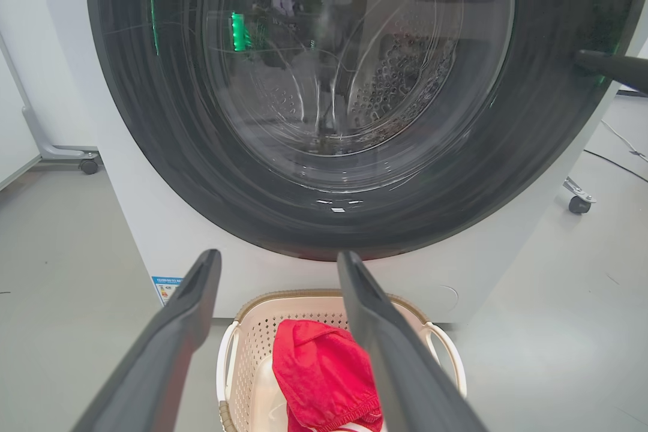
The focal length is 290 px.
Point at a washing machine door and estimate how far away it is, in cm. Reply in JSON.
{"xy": [320, 231], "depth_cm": 38.0}
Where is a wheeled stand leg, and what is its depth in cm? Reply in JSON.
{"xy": [89, 164], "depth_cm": 110.8}
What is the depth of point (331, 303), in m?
0.47
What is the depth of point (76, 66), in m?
0.30
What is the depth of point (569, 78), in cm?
25.9
